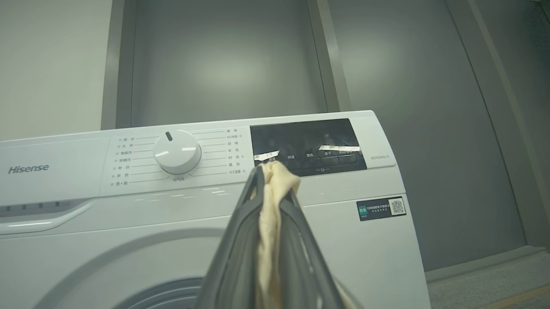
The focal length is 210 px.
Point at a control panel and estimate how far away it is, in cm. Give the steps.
Location: (300, 146)
Opposite edges: (253, 153), (358, 144)
Span in pixels = √((358 − 253)² + (153 − 144)²) = 105 px
True span ≈ 13.5 cm
Distance from the camera = focal length × true span / span in pixels = 210 × 13.5 / 105 = 27.0 cm
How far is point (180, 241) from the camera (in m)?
0.229
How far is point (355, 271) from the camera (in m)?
0.243
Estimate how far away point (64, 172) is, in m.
0.223
